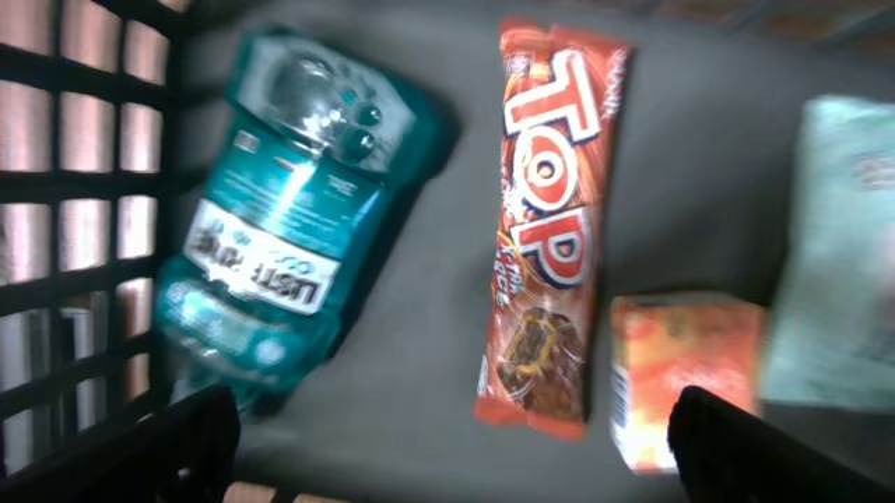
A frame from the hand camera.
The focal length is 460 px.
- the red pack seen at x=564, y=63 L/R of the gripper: Right
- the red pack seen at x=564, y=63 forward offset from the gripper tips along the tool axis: 12.8 centimetres
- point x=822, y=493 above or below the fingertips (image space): Below
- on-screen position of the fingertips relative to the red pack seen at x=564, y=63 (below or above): Below
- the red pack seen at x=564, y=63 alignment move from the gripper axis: Right by 4.6 centimetres, up by 6.0 centimetres
